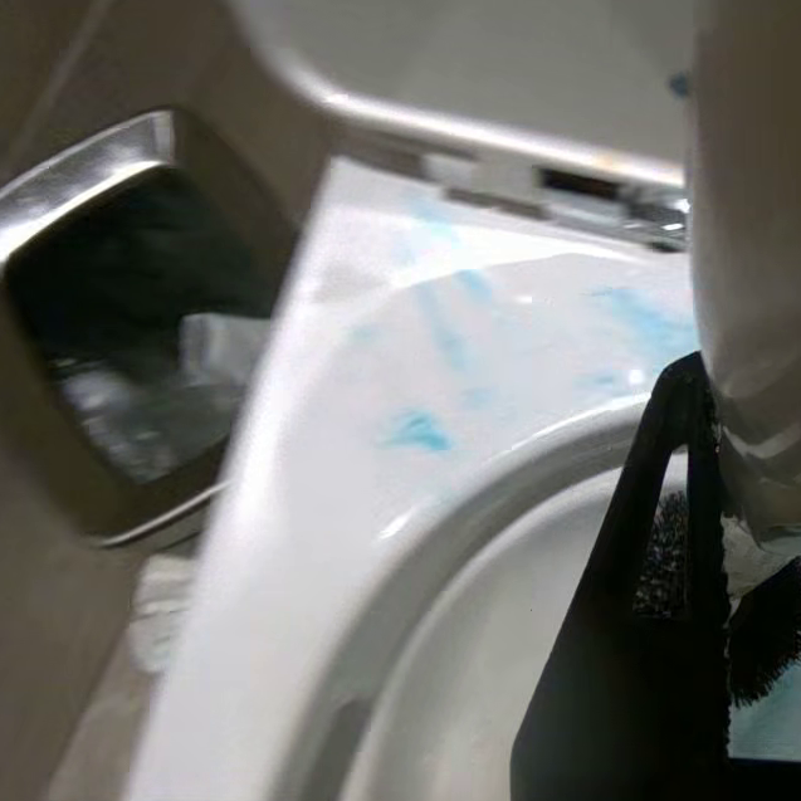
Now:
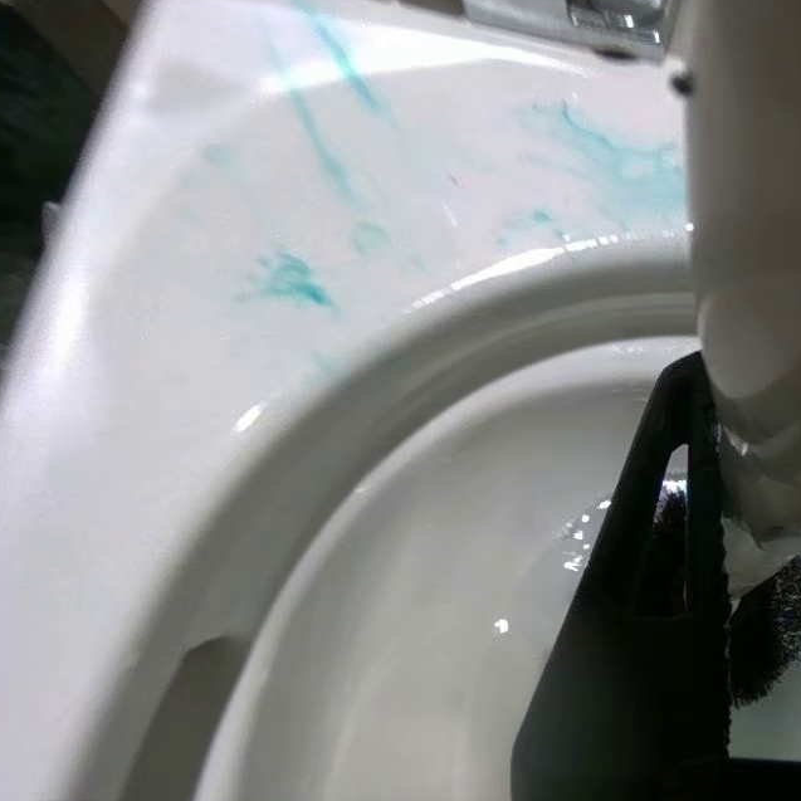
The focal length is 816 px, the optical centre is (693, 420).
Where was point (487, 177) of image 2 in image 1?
[564, 348]
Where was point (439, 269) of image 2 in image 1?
[528, 421]
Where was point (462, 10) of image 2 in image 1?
[546, 217]
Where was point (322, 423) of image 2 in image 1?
[440, 537]
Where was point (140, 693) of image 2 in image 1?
[307, 742]
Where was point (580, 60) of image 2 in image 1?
[634, 253]
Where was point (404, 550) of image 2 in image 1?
[492, 626]
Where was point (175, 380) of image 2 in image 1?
[336, 507]
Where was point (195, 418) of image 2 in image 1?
[350, 536]
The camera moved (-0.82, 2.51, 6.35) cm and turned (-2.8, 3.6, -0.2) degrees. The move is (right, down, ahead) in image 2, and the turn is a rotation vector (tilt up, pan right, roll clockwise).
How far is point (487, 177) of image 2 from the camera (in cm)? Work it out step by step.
Same point in image 1: (564, 348)
Lens distortion: small
Without the rotation = (564, 348) rotated by (2.8, -3.6, 0.2) degrees = (510, 306)
Parallax in y = 306 - 177 = 129 px
Pixels from centre = 306 - 420 = -114 px
Depth = (focal length * move down - pixels from centre * move ahead) / parallax = (816 * 2.51 - (-114) * 6.35) / 129 = (2048.16 - (-723.9)) / 129 = 2772.06 / 129 = 21.5 cm
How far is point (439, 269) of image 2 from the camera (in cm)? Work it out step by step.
Same point in image 1: (528, 421)
Lens distortion: small
Without the rotation = (528, 421) rotated by (2.8, -3.6, 0.2) degrees = (474, 380)
Parallax in y = 380 - 269 = 111 px
Pixels from centre = 380 - 420 = -40 px
Depth = (focal length * move down - pixels from centre * move ahead) / parallax = (816 * 2.51 - (-40) * 6.35) / 111 = (2048.16 - (-254)) / 111 = 2302.16 / 111 = 20.7 cm
